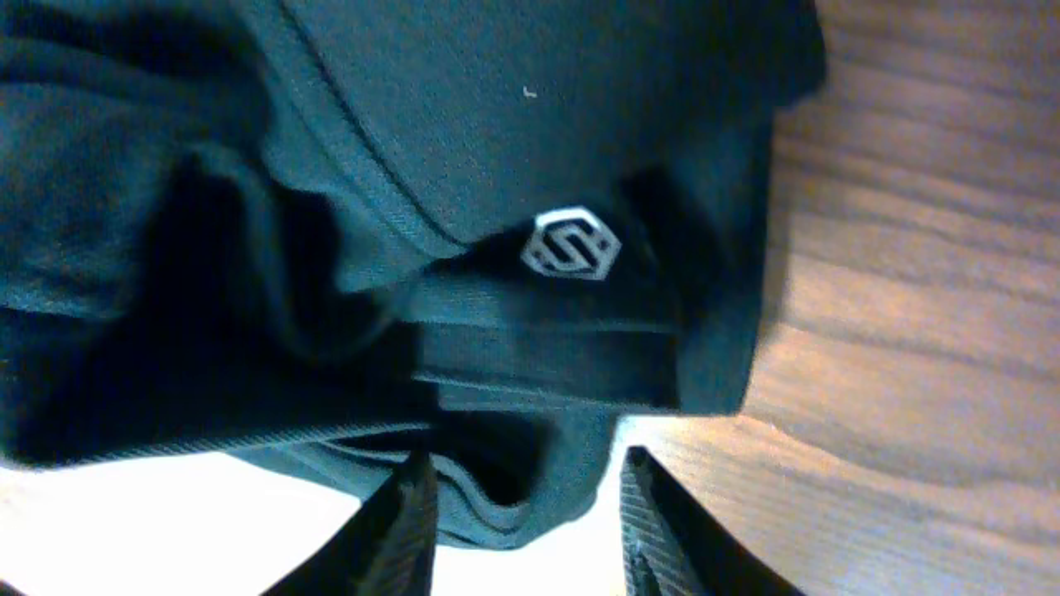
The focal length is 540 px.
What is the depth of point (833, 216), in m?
0.11
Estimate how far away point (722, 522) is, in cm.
16.8
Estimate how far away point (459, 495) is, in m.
0.13
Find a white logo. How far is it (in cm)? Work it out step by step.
Location: (572, 249)
Edges: (534, 230), (613, 261)
Apparent size = √((613 − 534)² + (261 − 230)²) = 85 px
Real size ≈ 1.6 cm
Distance from the camera = focal length × real size / apparent size = 540 × 1.6 / 85 = 10.2 cm
